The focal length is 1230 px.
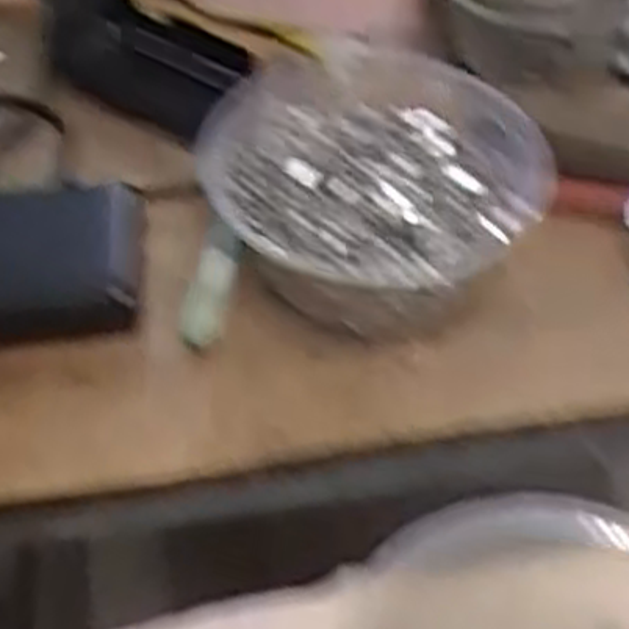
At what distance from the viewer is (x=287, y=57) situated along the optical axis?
685 mm

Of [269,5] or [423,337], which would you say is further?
[269,5]

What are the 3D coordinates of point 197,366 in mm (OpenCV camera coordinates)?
(-48, 22, 511)

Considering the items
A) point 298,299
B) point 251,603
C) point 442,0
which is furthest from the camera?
point 442,0

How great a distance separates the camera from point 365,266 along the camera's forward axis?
47.3cm

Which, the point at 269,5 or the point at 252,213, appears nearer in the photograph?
the point at 252,213

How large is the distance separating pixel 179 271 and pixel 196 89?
134 millimetres

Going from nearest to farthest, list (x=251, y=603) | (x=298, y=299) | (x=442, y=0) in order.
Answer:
(x=251, y=603), (x=298, y=299), (x=442, y=0)

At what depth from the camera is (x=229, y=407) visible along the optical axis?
0.477 meters

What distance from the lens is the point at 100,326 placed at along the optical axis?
52.8 centimetres

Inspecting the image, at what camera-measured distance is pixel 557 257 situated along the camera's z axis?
0.538m

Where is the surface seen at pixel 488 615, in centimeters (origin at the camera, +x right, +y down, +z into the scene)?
(6.7, 11.6, 46.4)

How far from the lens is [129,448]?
47.0 cm

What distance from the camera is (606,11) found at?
1.971ft

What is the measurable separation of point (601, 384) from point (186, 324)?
6.87 inches

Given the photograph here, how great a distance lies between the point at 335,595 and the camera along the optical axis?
0.468 metres

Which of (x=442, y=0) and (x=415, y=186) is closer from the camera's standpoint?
(x=415, y=186)

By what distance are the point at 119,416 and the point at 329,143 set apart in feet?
0.483

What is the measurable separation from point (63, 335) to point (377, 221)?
0.476 feet

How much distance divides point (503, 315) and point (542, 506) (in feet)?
0.413

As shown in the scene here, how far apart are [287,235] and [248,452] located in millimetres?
88

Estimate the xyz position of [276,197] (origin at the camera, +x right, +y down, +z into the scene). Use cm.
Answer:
(-1.5, -4.8, 50.9)

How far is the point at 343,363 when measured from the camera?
0.513m
